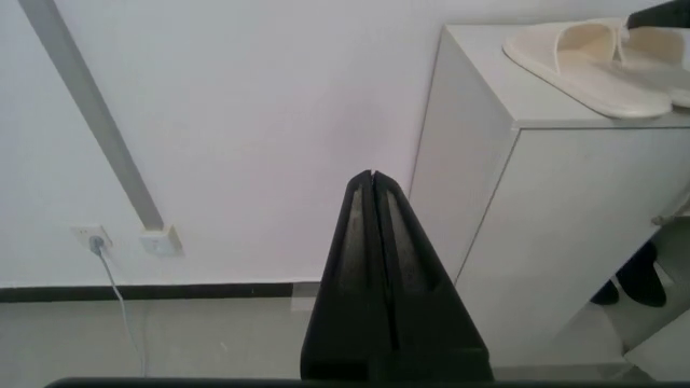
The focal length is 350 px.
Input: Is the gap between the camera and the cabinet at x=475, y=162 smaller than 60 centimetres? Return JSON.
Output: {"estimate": true}
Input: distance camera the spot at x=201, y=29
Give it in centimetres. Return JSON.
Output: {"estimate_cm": 44.0}
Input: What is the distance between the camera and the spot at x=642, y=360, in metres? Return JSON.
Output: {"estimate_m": 0.655}
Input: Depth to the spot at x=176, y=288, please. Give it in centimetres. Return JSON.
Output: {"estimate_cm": 78.2}
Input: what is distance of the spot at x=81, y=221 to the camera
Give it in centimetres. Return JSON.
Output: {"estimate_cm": 64.1}
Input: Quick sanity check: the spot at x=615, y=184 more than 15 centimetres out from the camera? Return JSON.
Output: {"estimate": true}
